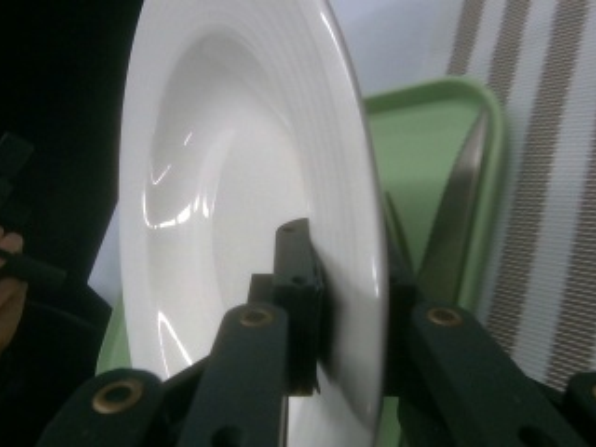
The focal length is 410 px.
Prompt: How far is the point at column 174, row 103 from me, looking through this camera in cm? Leave out the unit.
Response: 19.6

Prompt: What's the distance from my viewpoint to the point at column 4, row 226 in cm? Leave out the unit.
Response: 38.0

Prompt: Given 30 cm, is the point at column 146, row 64 nearer the camera than that?
Response: yes

